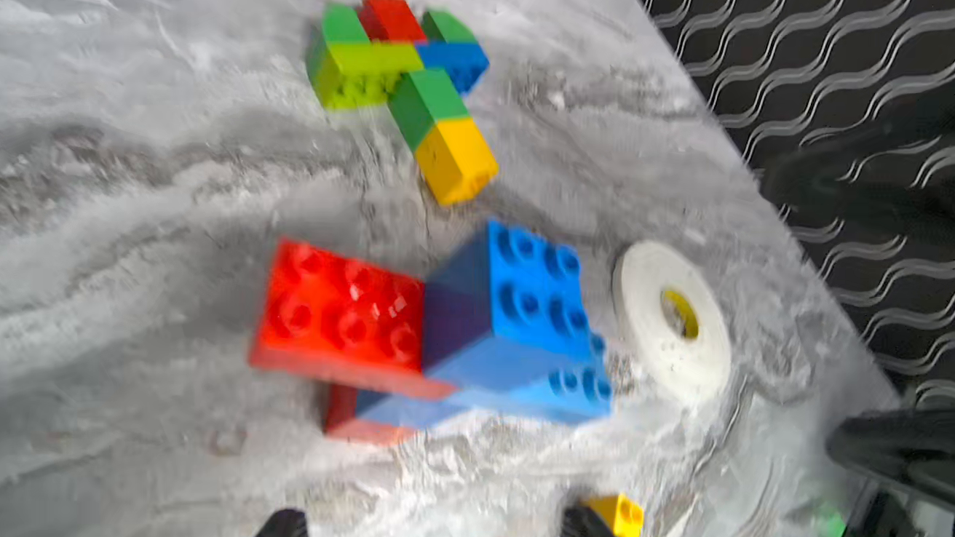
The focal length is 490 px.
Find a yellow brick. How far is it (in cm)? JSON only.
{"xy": [457, 162], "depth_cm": 29.5}
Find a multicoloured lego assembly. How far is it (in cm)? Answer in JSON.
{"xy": [389, 59], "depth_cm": 30.3}
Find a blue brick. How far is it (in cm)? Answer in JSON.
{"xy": [505, 313], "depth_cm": 12.5}
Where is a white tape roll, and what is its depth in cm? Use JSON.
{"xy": [665, 301], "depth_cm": 39.4}
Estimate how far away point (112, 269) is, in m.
0.206
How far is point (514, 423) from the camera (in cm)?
27.4
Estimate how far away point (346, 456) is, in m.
0.221
